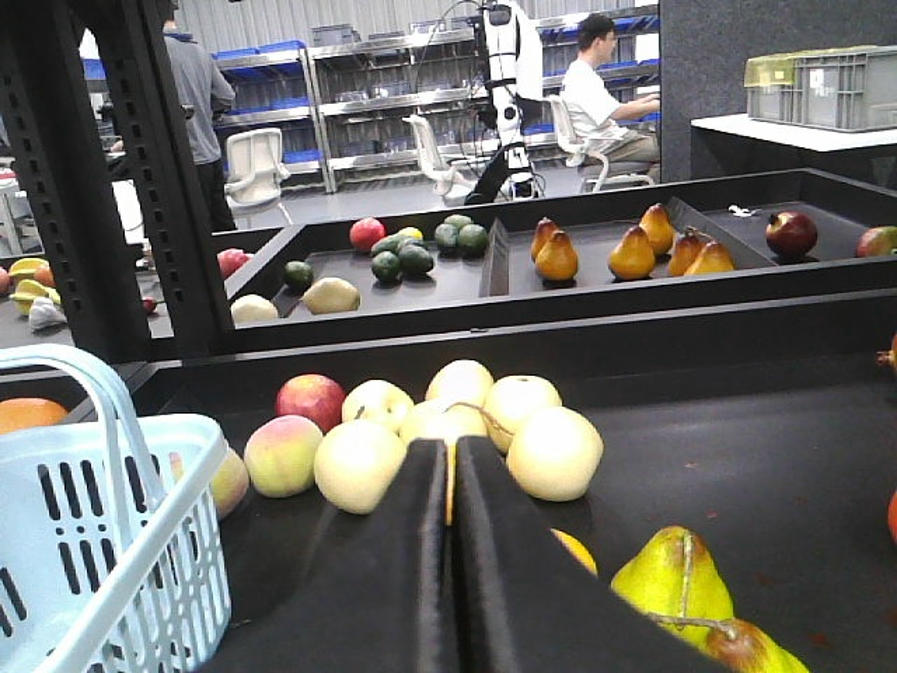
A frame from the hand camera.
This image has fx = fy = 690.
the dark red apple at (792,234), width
Close to 8 centimetres.

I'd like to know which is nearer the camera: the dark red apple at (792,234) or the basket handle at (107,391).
It looks like the basket handle is nearer.

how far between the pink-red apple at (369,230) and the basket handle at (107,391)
Around 119 centimetres, point to point.

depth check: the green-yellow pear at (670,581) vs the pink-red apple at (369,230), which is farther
The pink-red apple, by depth.

